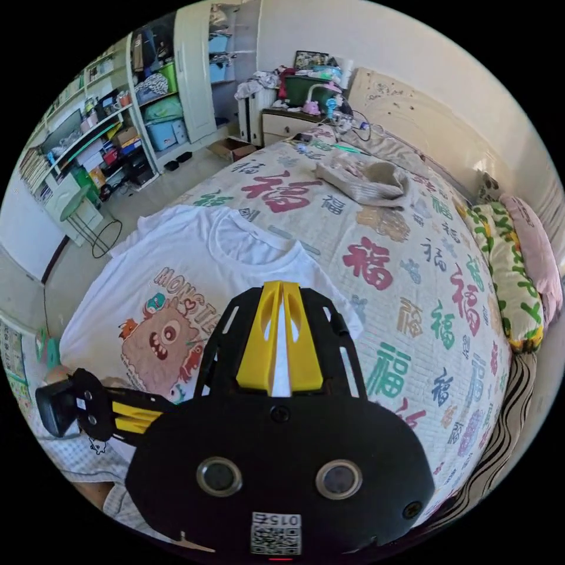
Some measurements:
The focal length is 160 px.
Along the camera's viewing axis, the spot at pixel [323, 220] is 0.432 m out.
Along the camera's viewing axis, the spot at pixel [299, 432] is 0.039 m out.
Along the camera's viewing axis, the spot at pixel [220, 306] is 0.310 m out.
Along the camera's viewing axis, the spot at pixel [289, 203] is 0.452 m out.
Along the camera's viewing axis, the spot at pixel [146, 317] is 0.293 m out.
Along the camera's viewing axis, the spot at pixel [155, 179] is 1.354 m out.
Measured in 3D, the distance from the spot at pixel [371, 187] to the spot at pixel [220, 306] is 0.558 m.
From where the picture was taken, the spot at pixel [371, 187] is about 0.435 m away.
